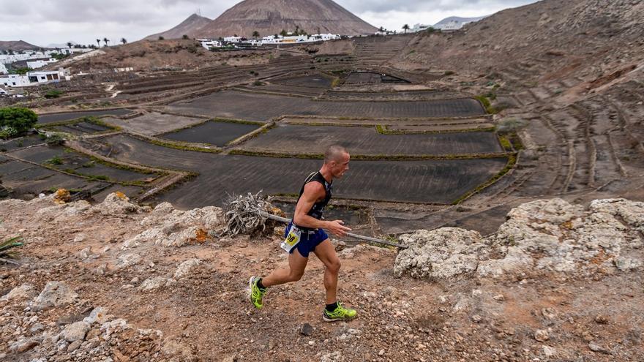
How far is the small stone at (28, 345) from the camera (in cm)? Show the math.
Edges: (15, 351), (36, 340)
Real size ≈ 28.3 cm
Apparent size = √((36 − 15)² + (351 − 340)²) = 24 px
Focal length ≈ 350 px
Distance from the camera = focal length × real size ÷ apparent size = 350 × 28.3 ÷ 24 = 412.7 cm
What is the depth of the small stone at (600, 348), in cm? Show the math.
Edges: (587, 344), (611, 353)
Real size ≈ 29.5 cm
Apparent size = √((611 − 587)² + (353 − 344)²) = 26 px
Distance from the camera = focal length × real size ÷ apparent size = 350 × 29.5 ÷ 26 = 397.1 cm
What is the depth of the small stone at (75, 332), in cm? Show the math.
Edges: (61, 335), (90, 328)
Real size ≈ 37.2 cm
Apparent size = √((90 − 61)² + (335 − 328)²) = 30 px
Distance from the camera = focal length × real size ÷ apparent size = 350 × 37.2 ÷ 30 = 434.0 cm
